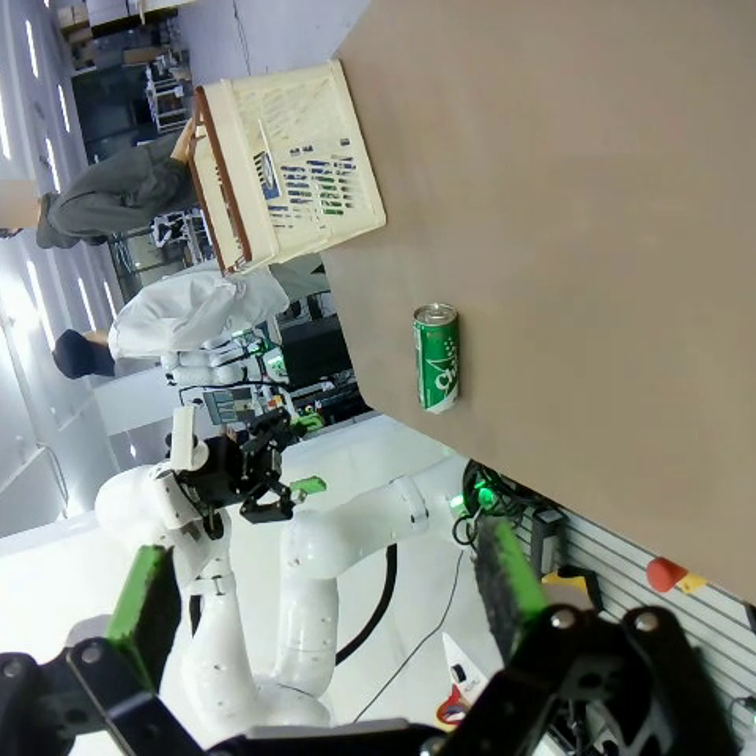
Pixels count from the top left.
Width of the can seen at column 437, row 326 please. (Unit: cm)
5.0cm
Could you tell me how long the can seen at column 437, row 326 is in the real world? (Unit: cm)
13.9cm
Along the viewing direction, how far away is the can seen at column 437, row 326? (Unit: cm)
64.6cm
